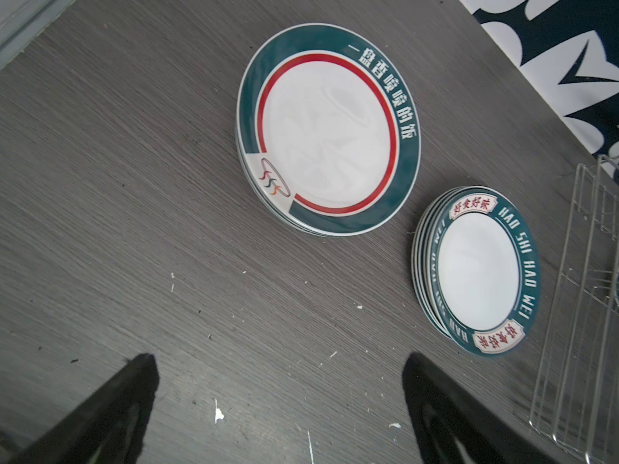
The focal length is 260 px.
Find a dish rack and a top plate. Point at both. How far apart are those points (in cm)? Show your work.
Dish rack: at (573, 406), depth ~ 38.6 cm
Top plate: at (327, 126), depth ~ 27.7 cm
Offset across the image ~ 52.4 cm
Depth offset = 38.6 - 27.7 = 10.9 cm
Straight-line distance = sqrt(offset across the image**2 + depth offset**2) = sqrt(52.4**2 + 10.9**2) = 53.5 cm
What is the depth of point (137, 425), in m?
0.08
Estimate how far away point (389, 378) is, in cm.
30.4
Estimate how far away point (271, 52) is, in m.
0.25
